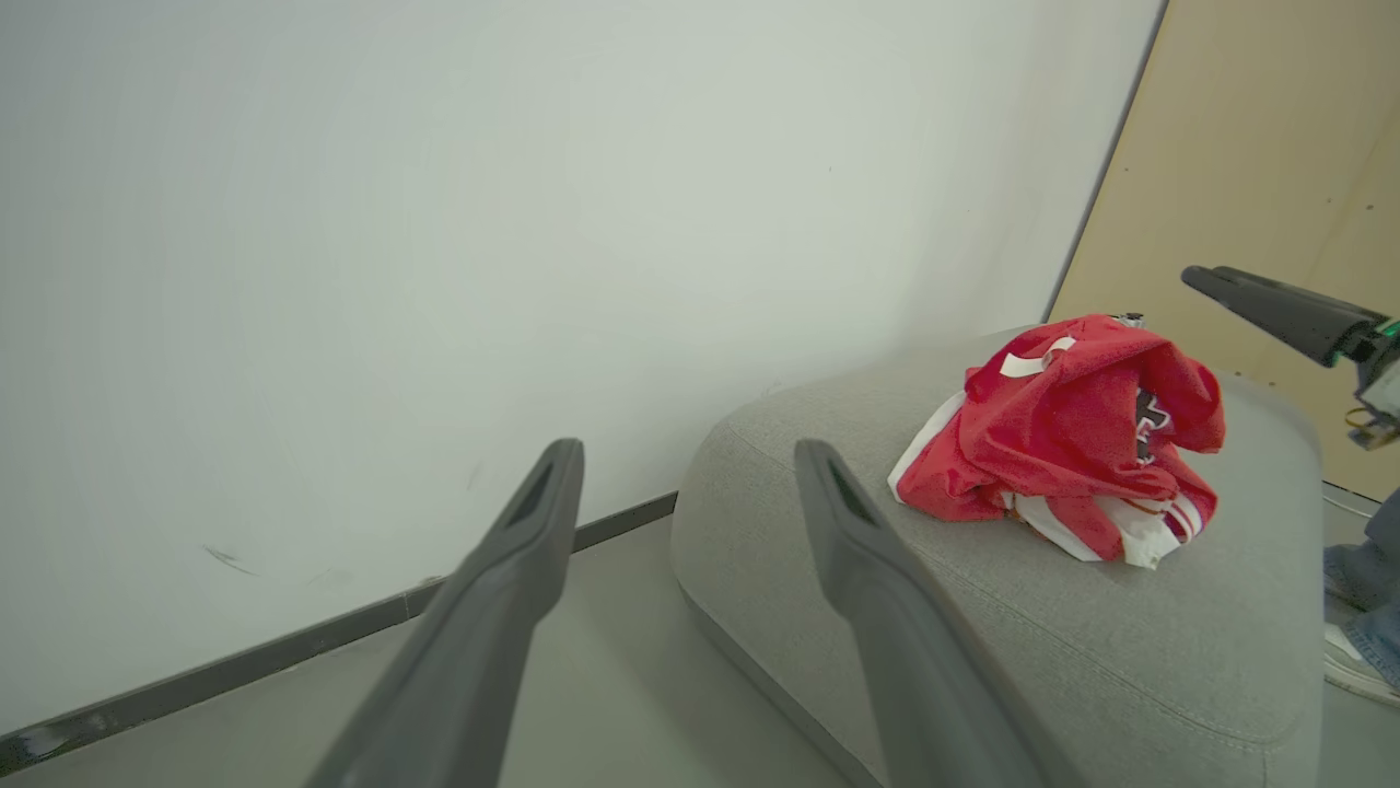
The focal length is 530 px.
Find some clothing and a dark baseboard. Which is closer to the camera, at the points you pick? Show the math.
Clothing: pixel (1047, 444), depth ≈ 41.1 cm
Dark baseboard: pixel (138, 707), depth ≈ 54.3 cm
Depths: 41.1 < 54.3
Closer to the camera: clothing
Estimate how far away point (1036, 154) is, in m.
1.397
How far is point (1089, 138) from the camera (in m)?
1.596
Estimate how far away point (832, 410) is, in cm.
62.4
